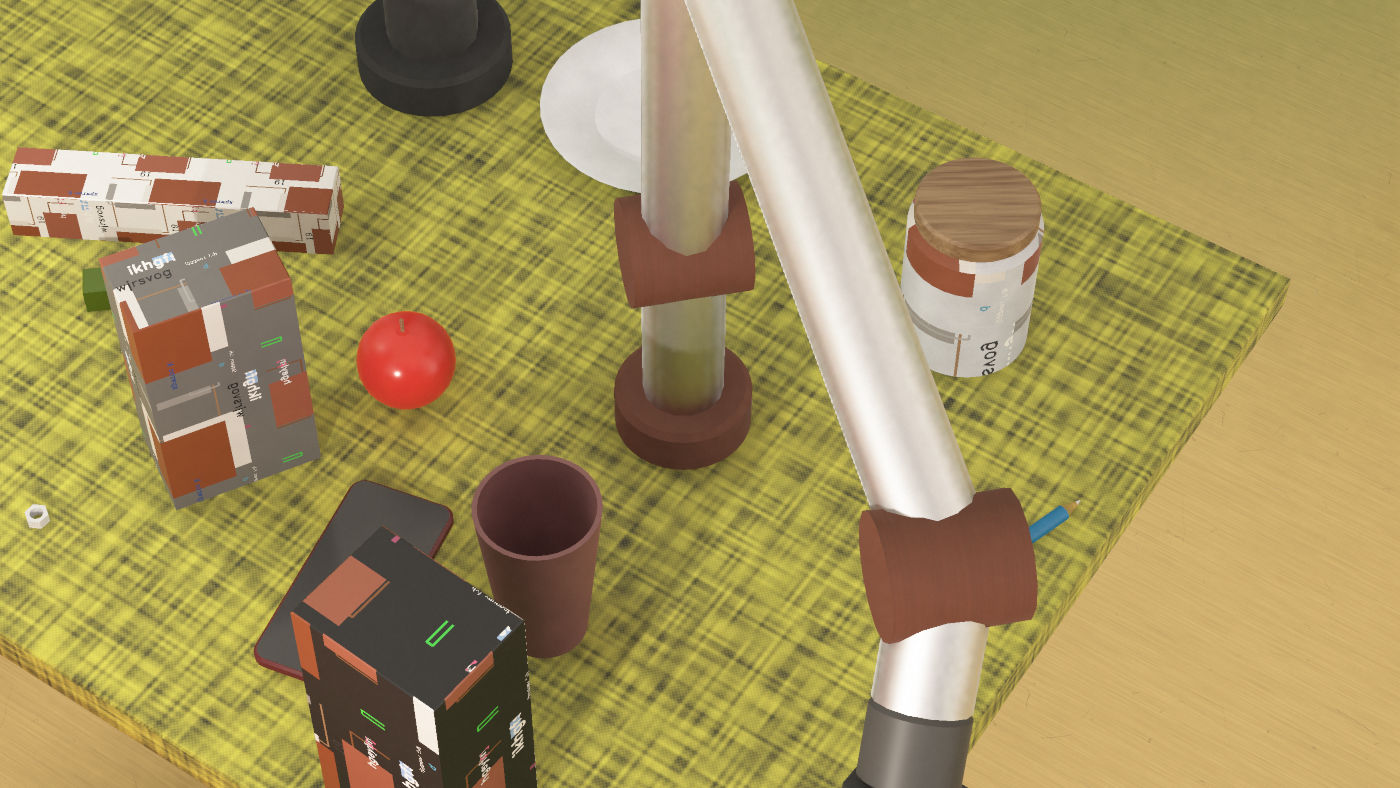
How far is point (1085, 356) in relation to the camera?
1705 mm

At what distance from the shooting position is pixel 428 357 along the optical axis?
1.637 metres

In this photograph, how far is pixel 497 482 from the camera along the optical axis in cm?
150.5

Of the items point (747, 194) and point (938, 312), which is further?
point (747, 194)

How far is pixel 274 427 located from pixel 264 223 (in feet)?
0.608

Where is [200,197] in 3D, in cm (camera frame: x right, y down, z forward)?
(-32.5, -12.8, 173.1)

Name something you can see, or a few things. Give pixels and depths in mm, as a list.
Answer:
- box (213, 356): 1536 mm
- nut (34, 512): 1617 mm

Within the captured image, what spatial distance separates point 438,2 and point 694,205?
38.1 cm

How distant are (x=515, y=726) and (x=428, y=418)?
30.5 cm

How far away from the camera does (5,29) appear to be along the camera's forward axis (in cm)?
188.7

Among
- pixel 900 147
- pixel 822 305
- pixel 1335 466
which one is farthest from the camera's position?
pixel 1335 466

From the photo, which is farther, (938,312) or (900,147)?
(900,147)

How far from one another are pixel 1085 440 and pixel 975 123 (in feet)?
3.542

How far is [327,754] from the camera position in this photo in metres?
1.462

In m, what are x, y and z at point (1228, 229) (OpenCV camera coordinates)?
(0.518, -0.161, 2.609)

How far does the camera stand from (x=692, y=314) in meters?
1.554

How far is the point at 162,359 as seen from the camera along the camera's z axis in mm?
1518

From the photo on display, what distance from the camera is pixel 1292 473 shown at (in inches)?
95.32
